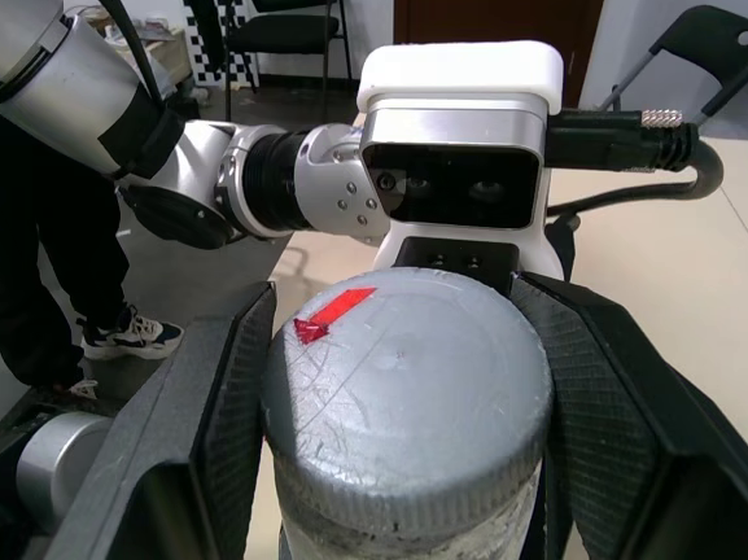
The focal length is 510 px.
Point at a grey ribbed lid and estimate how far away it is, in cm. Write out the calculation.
Position in the image: (403, 377)
Edges: (263, 395), (548, 408)
Size in pixels = √((548 - 263)² + (408 - 395)²) = 285 px
Actual size ≈ 4.2 cm
Distance = focal length · actual size / size in pixels = 510 · 4.2 / 285 = 7.5 cm
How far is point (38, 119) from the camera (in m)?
0.25
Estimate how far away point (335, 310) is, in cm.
8.8
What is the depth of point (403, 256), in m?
0.15
